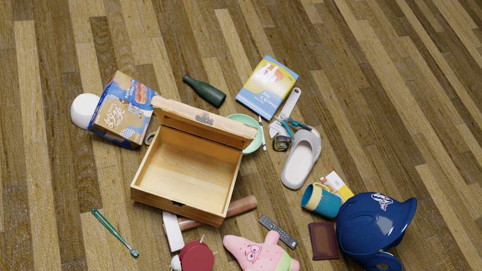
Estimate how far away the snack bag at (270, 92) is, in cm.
129.2
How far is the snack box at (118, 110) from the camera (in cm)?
109.7
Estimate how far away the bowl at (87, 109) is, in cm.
110.5
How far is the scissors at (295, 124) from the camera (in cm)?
123.3
